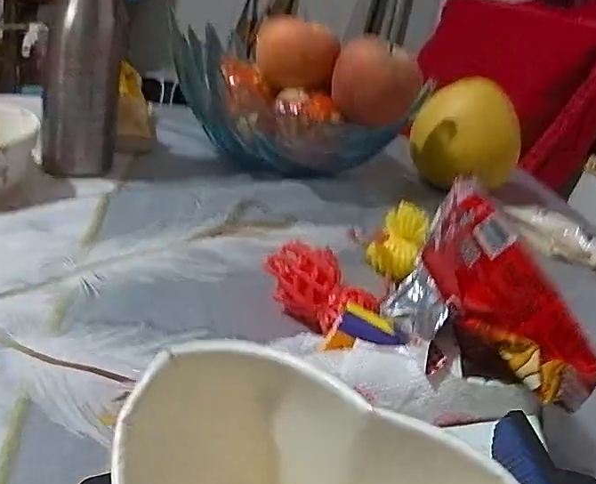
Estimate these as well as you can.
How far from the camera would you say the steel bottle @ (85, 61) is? roughly 42.0 centimeters
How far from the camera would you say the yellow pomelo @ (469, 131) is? roughly 55.2 centimeters
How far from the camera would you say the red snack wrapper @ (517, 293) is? roughly 21.2 centimeters
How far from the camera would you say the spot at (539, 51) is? roughly 91.5 centimeters
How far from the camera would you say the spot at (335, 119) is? roughly 49.6 centimeters
